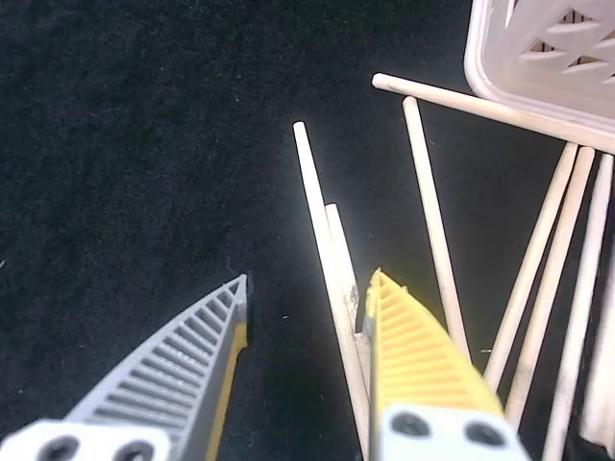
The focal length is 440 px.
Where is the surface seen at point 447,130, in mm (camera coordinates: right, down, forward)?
(63, -40, 184)

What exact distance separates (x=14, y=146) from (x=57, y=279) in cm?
5.7

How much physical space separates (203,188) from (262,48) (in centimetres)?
6.8

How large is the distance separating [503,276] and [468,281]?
0.014 m

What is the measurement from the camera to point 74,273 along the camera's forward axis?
0.530ft

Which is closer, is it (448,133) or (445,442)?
(445,442)

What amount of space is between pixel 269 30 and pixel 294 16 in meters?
0.013

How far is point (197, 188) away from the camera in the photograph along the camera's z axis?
0.172m

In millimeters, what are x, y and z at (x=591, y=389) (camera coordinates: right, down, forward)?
(108, 61, 161)

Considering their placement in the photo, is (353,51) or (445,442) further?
(353,51)

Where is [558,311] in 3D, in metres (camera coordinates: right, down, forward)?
(0.100, 0.033, 0.168)

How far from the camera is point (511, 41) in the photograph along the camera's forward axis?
165mm

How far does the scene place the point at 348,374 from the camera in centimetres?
15.6

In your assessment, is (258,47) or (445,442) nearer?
(445,442)

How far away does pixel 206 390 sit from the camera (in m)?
0.090

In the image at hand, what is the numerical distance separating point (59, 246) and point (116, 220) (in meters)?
0.022

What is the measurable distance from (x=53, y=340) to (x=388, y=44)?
17.8 centimetres

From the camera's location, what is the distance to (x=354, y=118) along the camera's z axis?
18.3 cm

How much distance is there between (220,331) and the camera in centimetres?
10.9

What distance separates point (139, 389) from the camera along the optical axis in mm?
88

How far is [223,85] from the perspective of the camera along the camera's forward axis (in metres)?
0.183
